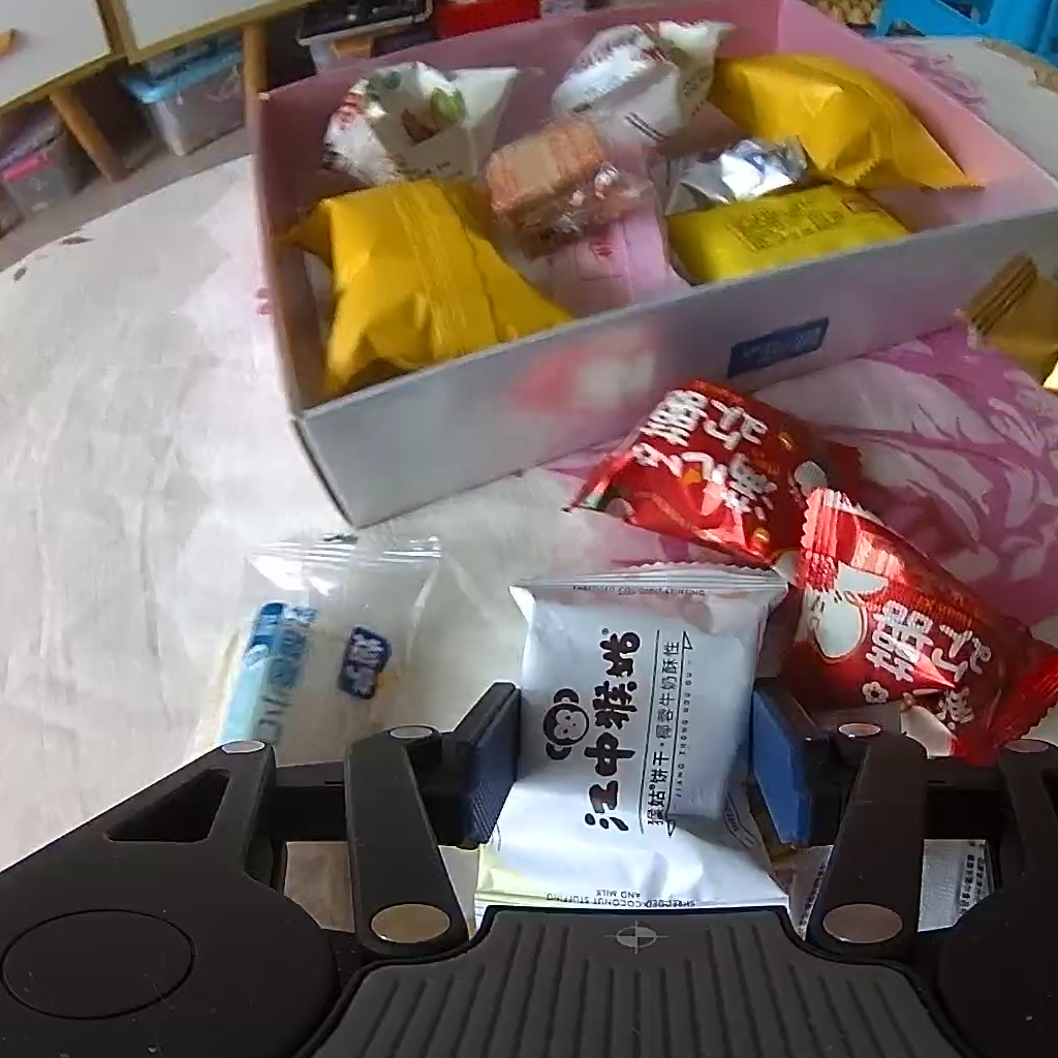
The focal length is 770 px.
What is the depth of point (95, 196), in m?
0.837
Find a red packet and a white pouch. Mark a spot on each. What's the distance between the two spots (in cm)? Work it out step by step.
Red packet: pixel (889, 628), depth: about 15.7 cm
White pouch: pixel (327, 638), depth: about 16.2 cm
Gap across the image: about 12.3 cm
Depth gap = 16.2 - 15.7 = 0.5 cm
Distance = sqrt(gap across the image^2 + depth gap^2) = sqrt(12.3^2 + 0.5^2) = 12.3 cm
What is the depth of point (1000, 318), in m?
0.161
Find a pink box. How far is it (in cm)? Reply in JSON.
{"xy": [418, 437], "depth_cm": 17.9}
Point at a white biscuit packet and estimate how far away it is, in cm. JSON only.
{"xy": [636, 680], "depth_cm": 14.3}
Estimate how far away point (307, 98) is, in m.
0.260
